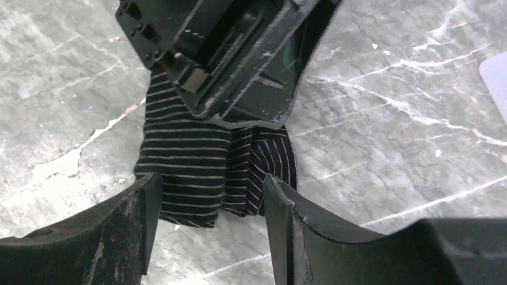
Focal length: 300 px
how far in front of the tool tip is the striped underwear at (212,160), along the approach 0.8 inches
